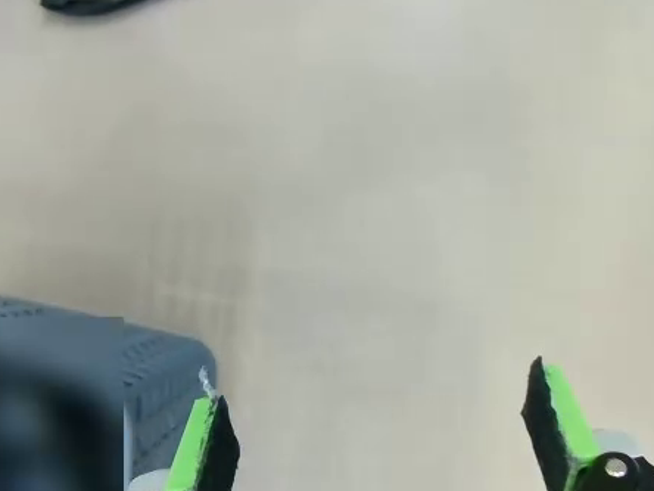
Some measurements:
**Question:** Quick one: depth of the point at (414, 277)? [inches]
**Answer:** Roughly 12.0 inches.

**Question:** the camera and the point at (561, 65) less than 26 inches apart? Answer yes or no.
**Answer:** Yes.

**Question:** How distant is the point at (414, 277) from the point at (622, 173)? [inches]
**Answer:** Roughly 5.6 inches.

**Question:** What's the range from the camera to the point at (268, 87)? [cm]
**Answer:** Roughly 31.6 centimeters.

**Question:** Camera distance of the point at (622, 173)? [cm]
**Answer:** Roughly 28.4 centimeters.

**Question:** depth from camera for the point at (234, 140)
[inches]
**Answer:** Roughly 12.6 inches.

